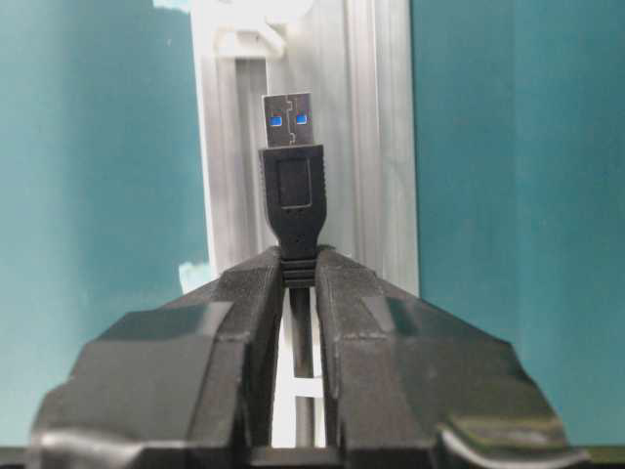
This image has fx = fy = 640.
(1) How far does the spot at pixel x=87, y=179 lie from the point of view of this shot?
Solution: It's roughly 19.9 centimetres from the lens.
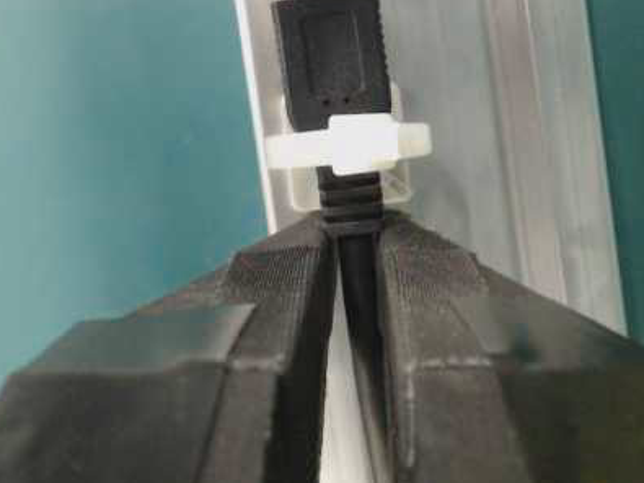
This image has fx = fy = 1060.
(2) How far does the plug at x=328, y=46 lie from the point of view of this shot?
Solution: It's roughly 15.1 centimetres from the lens.
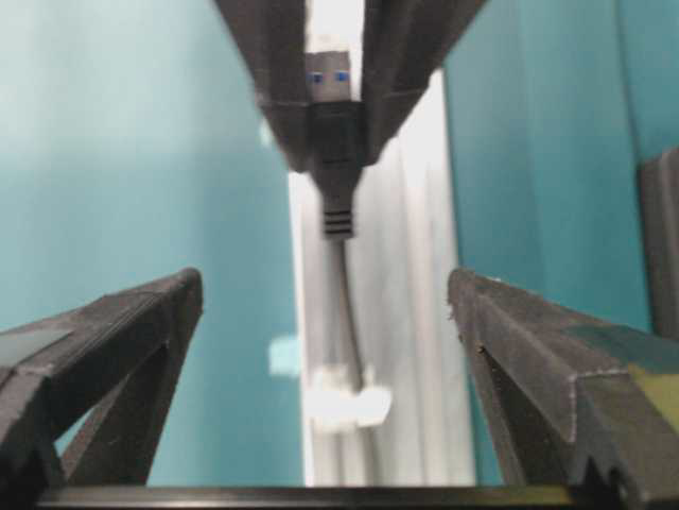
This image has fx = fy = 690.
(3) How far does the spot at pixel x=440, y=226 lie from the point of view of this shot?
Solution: It's roughly 27.4 centimetres from the lens.
